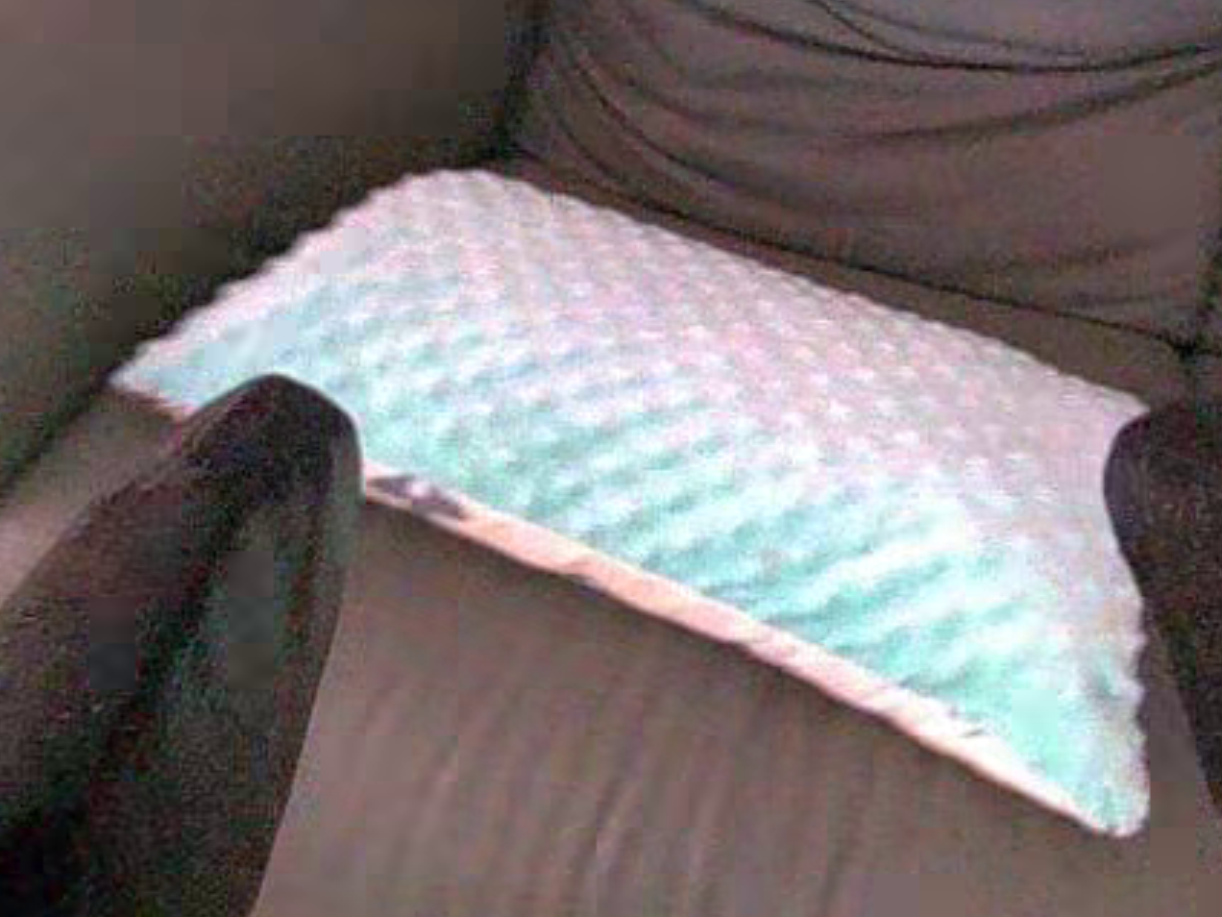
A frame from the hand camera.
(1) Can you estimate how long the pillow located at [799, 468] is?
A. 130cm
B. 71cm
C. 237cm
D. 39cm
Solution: D
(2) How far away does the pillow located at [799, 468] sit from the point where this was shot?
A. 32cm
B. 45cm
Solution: B
